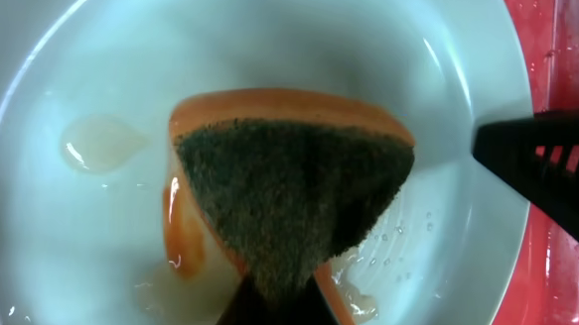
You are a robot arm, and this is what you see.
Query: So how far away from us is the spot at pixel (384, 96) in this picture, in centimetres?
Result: 11.4 centimetres.
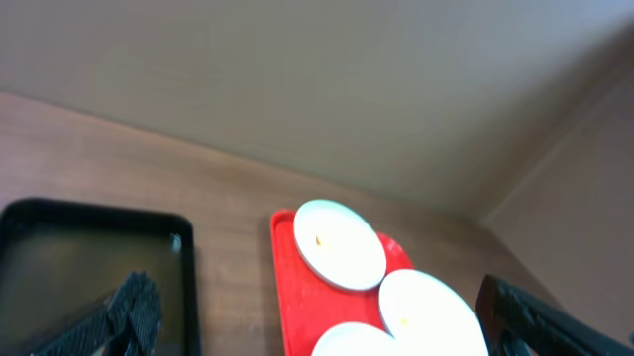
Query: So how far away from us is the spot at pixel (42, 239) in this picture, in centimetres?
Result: 34.7 centimetres.
